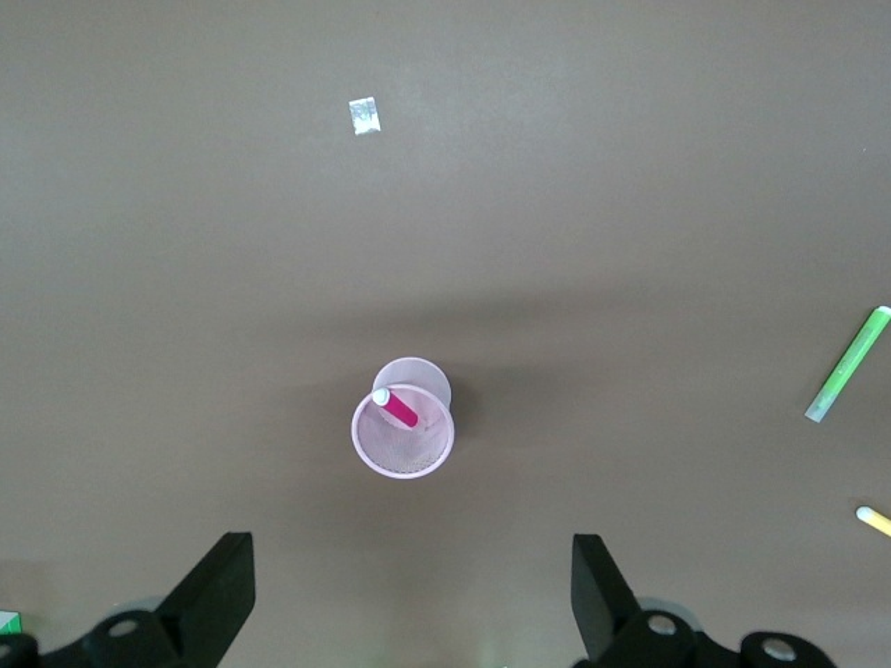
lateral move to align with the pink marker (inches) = left 1.8
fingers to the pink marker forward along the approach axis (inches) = 11.4
